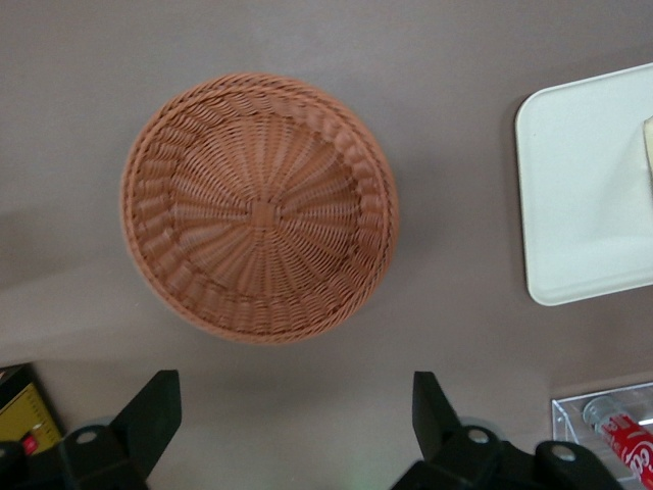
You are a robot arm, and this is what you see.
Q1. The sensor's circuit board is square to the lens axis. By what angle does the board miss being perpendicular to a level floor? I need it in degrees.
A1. 72

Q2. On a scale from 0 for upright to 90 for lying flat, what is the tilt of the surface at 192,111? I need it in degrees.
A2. 33

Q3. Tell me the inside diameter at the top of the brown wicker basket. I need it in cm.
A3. 27.1

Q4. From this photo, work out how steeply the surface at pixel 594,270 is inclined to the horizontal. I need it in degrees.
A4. 0

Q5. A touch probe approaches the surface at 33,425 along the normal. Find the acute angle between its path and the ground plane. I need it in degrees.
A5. 2

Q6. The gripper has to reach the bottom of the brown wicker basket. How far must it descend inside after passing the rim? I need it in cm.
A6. 4.8

